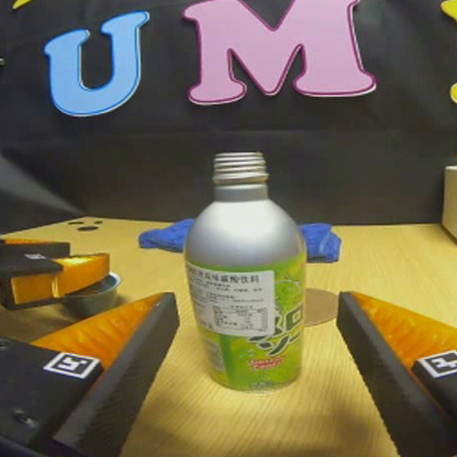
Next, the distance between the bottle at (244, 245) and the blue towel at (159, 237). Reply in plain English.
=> That's roughly 486 millimeters.
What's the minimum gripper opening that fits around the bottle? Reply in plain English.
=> Just about 63 millimeters.
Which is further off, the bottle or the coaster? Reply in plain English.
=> The coaster is more distant.
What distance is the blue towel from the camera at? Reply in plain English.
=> It's roughly 594 millimeters from the lens.
